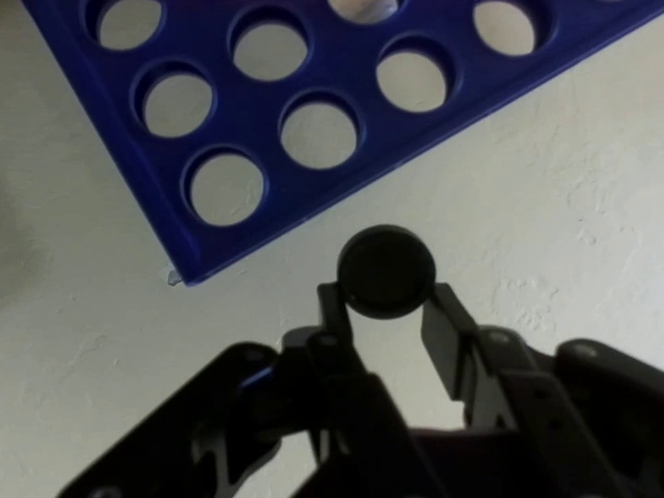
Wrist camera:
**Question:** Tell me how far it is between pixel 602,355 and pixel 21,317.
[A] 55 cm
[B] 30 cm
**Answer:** [B] 30 cm

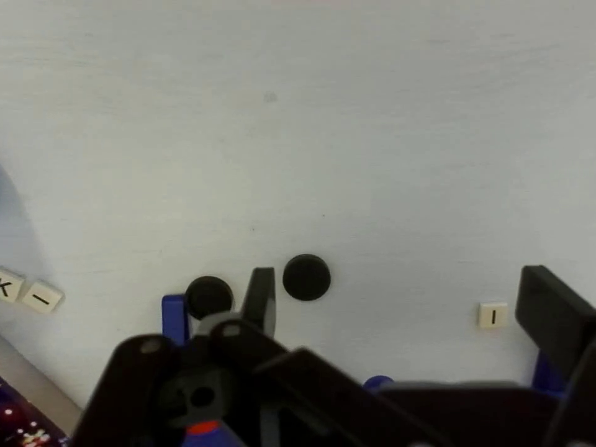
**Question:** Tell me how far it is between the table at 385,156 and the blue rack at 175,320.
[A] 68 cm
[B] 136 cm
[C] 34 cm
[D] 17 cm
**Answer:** [D] 17 cm

